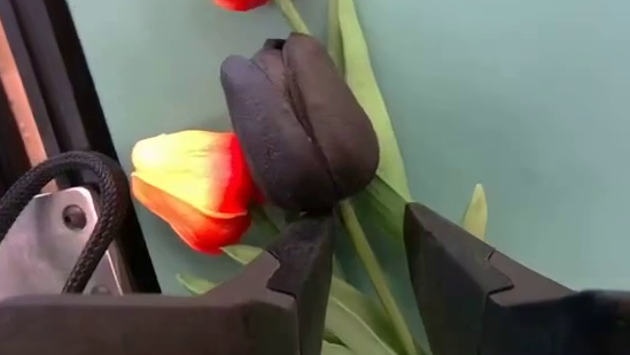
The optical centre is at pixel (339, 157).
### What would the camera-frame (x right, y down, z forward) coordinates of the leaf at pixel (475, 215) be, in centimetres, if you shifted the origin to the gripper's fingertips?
(3.3, -0.1, 0.7)

